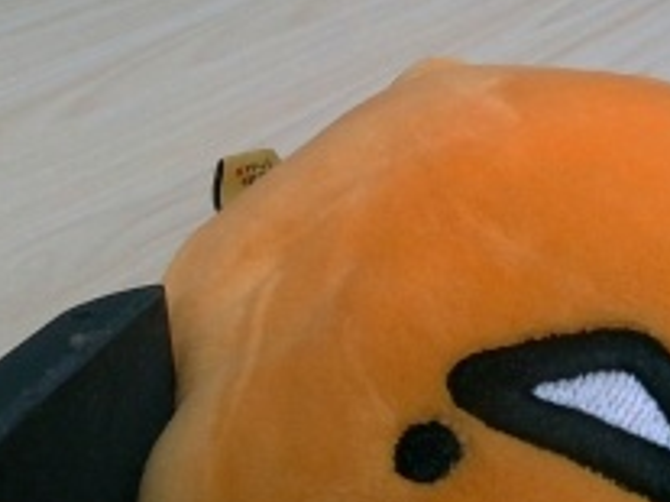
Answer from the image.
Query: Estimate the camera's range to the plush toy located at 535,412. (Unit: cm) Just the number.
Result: 7.0
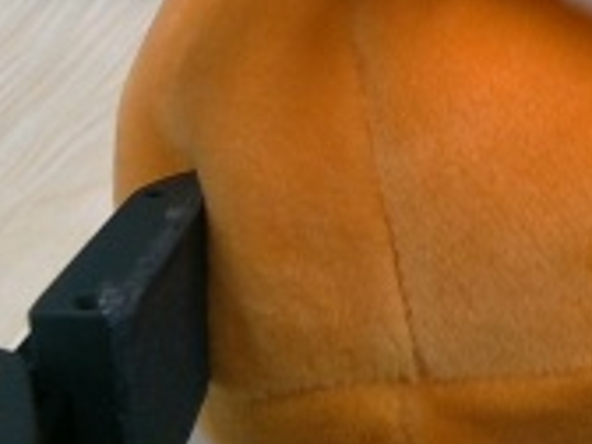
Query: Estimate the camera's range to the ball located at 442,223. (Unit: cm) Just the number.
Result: 7.4
